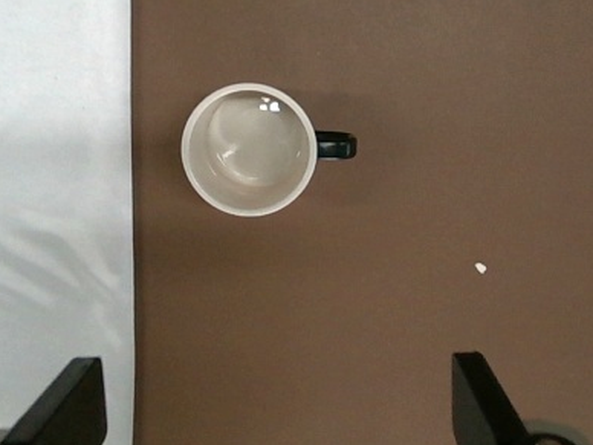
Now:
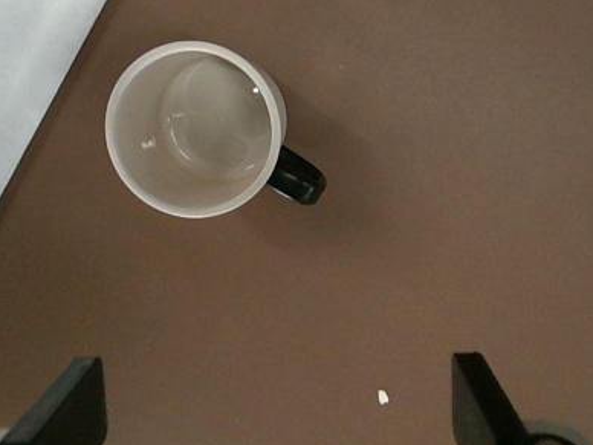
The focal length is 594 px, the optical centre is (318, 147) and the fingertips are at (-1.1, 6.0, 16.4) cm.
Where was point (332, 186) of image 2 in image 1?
[360, 136]
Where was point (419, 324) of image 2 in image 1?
[478, 204]
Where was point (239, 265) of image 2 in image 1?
[328, 230]
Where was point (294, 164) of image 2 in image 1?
[327, 136]
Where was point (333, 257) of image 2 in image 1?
[390, 187]
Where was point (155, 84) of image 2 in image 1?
[202, 138]
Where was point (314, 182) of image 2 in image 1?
[347, 140]
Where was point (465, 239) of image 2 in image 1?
[475, 125]
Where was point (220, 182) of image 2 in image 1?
[284, 179]
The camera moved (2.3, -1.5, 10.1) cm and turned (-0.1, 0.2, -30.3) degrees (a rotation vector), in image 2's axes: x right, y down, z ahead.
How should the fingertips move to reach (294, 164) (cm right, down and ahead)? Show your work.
Match in image 1: (327, 136)
Lens distortion: small
Without the rotation = (327, 136) rotated by (0.1, -0.2, 30.3) degrees = (330, 141)
Shift in x = 330 - 294 = 36 px
Pixels from centre = 330 - 318 = 12 px
Depth = (focal length * move right - pixels from centre * move ahead) / shift = (594 * 2.3 - 12 * 10.1) / 36 = (1366.2 - 121.2) / 36 = 1245 / 36 = 34.6 cm
Right of the camera = (x - centre x) * depth / focal length = (294 - 318) * 34.6 / 594 = -1.4 cm
Down from the camera = (y - centre y) * depth / focal length = (164 - 147) * 34.6 / 594 = 1.0 cm
Offset = (right, down, depth) - fingertips = (-1.4, 1.0, 34.6) - (-1.1, 6.0, 16.4) = (-0.3, -5.0, 18.2) cm
If I closed now, would that point be between the fingertips? no
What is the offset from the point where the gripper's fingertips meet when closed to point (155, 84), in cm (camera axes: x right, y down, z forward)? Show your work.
Match in image 1: (202, 138)
Lens distortion: small
Without the rotation = (202, 138) rotated by (0.1, -0.2, 30.3) degrees = (221, 79)
Shift in x = 221 - 155 = 66 px
Pixels from centre = 221 - 318 = -97 px
Depth = (focal length * move right - pixels from centre * move ahead) / shift = (594 * 2.3 - (-97) * 10.1) / 66 = (1366.2 - (-979.7)) / 66 = 2345.9 / 66 = 35.5 cm
Right of the camera = (x - centre x) * depth / focal length = (155 - 318) * 35.5 / 594 = -9.7 cm
Down from the camera = (y - centre y) * depth / focal length = (84 - 147) * 35.5 / 594 = -3.8 cm
Offset = (right, down, depth) - fingertips = (-9.7, -3.8, 35.5) - (-1.1, 6.0, 16.4) = (-8.6, -9.8, 19.1) cm
If I closed now, would that point be between the fingertips? no
